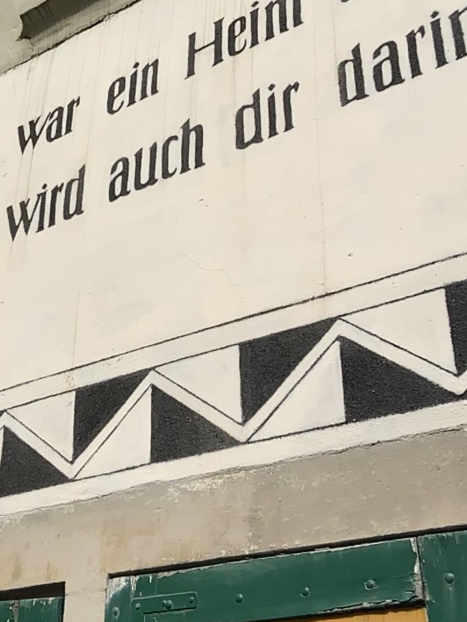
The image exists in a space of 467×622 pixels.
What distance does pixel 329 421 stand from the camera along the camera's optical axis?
1.68 metres

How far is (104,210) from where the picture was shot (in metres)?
2.20

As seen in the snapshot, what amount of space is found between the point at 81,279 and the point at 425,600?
1.04 metres

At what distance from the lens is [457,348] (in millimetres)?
1601

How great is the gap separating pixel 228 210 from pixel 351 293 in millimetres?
368

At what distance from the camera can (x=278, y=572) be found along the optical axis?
1.62 metres

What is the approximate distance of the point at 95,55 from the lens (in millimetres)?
2491

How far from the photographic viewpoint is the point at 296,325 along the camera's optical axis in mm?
1783

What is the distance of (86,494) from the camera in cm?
190

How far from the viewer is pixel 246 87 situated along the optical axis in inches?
82.9

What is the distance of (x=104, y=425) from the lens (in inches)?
76.5

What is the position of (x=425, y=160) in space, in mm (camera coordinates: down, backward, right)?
(-270, -1772, 343)

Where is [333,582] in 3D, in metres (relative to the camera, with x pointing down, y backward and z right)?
(0.43, -1.56, 0.16)

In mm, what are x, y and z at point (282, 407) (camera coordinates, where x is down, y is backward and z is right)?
(170, -1737, 87)
